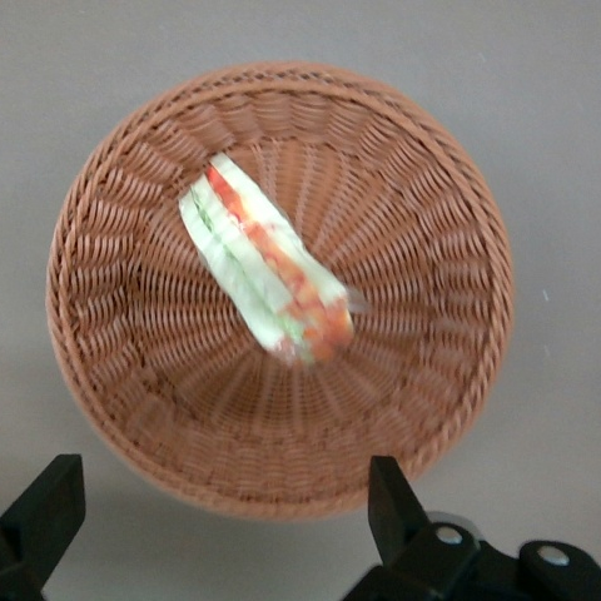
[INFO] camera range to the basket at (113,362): 34.1cm.
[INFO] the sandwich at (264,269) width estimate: 4.8cm.
